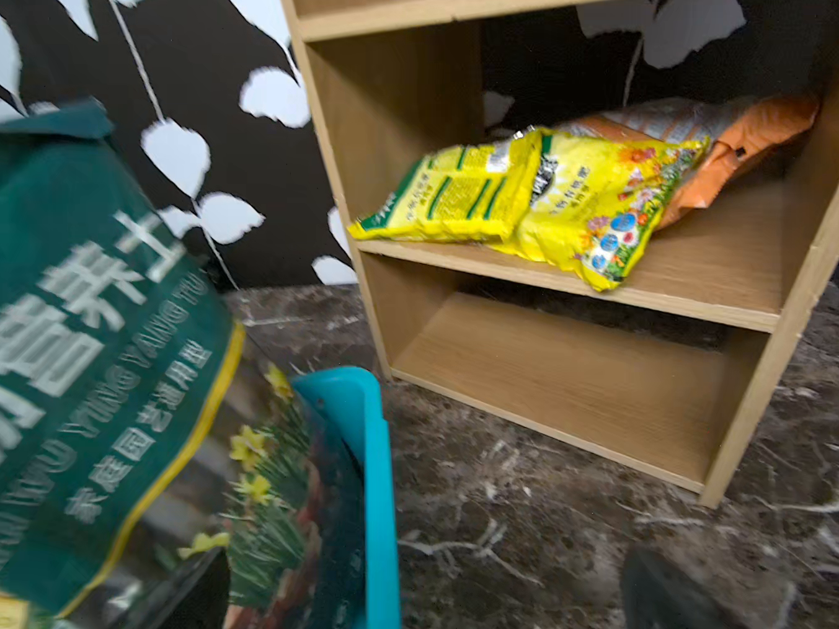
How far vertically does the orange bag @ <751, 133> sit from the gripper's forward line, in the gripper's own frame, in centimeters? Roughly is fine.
7 centimeters up
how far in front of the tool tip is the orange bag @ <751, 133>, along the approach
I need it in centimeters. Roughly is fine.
20 centimeters
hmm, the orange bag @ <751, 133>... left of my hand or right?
Right
